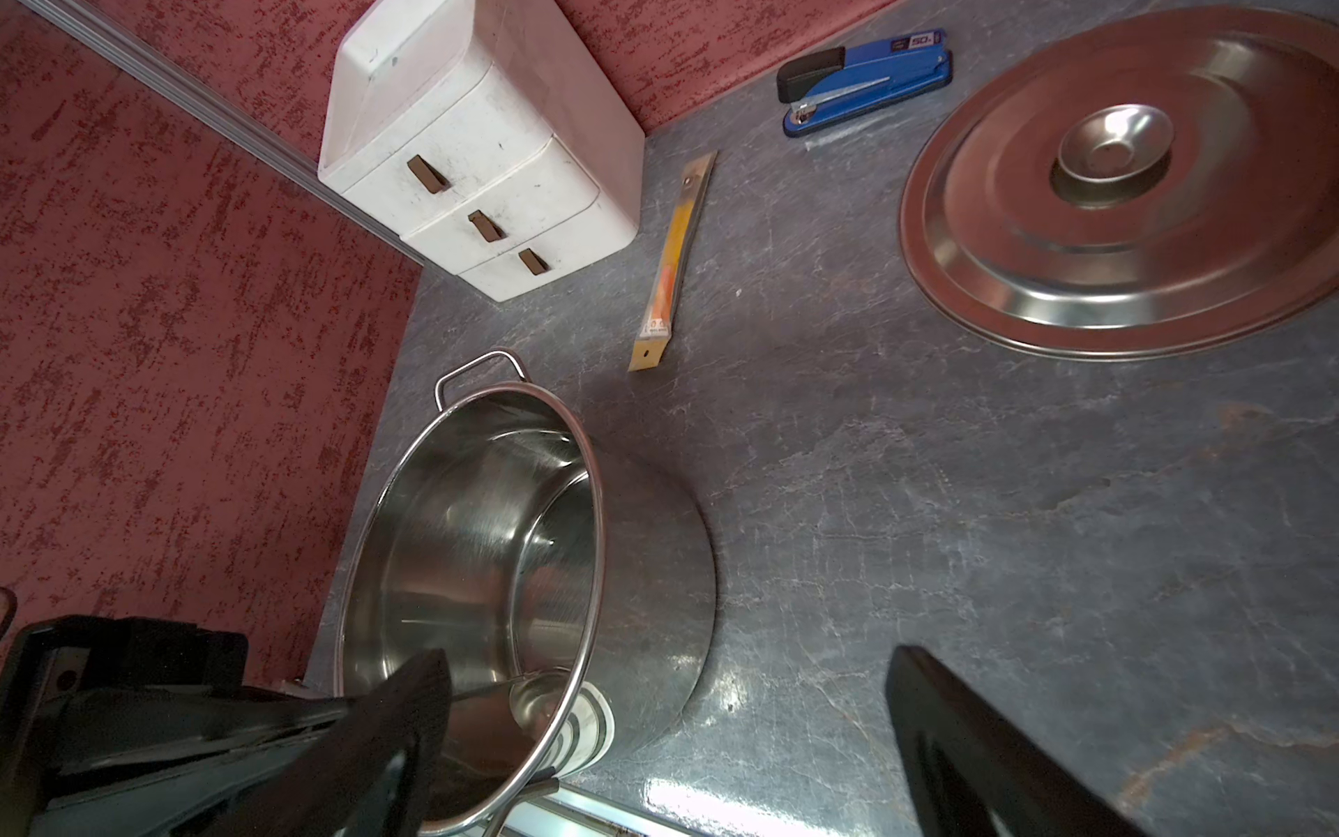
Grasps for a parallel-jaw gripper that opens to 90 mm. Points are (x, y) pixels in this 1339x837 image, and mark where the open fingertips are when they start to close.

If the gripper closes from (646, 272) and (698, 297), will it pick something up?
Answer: Yes

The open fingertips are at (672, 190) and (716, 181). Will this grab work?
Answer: No

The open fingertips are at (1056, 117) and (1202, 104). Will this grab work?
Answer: No

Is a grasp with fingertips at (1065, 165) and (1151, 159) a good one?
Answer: No

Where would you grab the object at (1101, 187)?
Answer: [[1033, 164], [1197, 153]]

